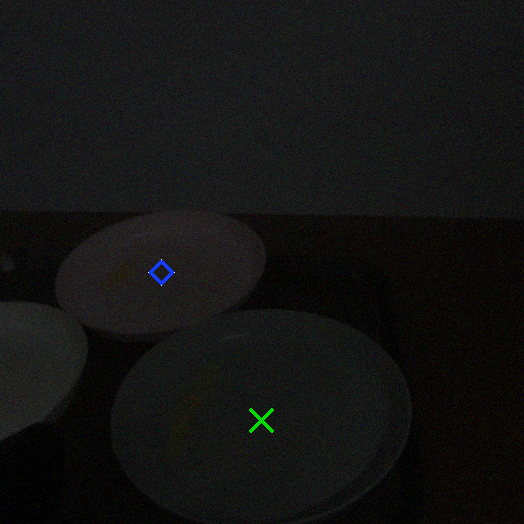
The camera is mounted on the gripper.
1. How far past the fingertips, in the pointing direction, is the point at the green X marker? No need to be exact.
18 centimeters
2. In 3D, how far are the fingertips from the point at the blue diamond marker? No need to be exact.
40 centimeters
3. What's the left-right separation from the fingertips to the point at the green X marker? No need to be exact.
left by 2 centimeters
